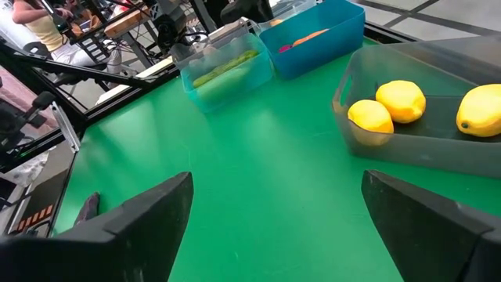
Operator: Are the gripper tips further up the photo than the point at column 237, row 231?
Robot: Yes.
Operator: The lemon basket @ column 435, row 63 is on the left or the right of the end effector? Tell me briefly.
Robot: Right.
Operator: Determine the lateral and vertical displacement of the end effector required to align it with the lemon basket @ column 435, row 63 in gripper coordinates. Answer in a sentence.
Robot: The gripper should go 0.236 m to the right and 0.036 m up.
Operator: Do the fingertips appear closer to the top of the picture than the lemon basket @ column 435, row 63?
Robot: No.
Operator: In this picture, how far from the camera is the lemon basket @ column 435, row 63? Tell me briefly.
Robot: Roughly 0.338 m.
